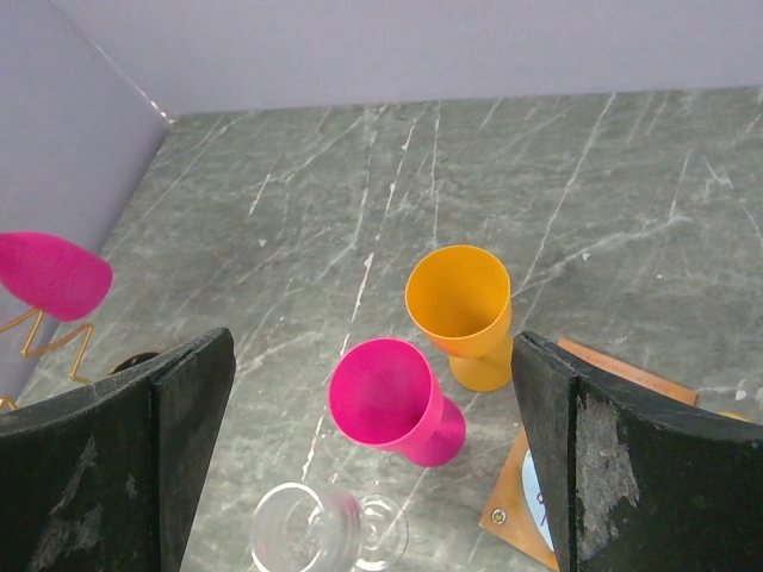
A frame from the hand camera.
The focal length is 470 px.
If you slide a card upward over the picture from the bottom, which of the orange cup located at <459, 311> or the pink cup located at <388, 398> disappears sooner? Answer in JSON.
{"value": "the pink cup"}
Gripper's leading side when heading for the orange cup located at <459, 311>, camera view: right or left? Answer in JSON.
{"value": "right"}
In the camera view, is neither 'the gripper is left of the orange cup located at <459, 311>' nor 'the orange cup located at <459, 311> is right of the gripper' false? Answer in JSON.
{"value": "yes"}
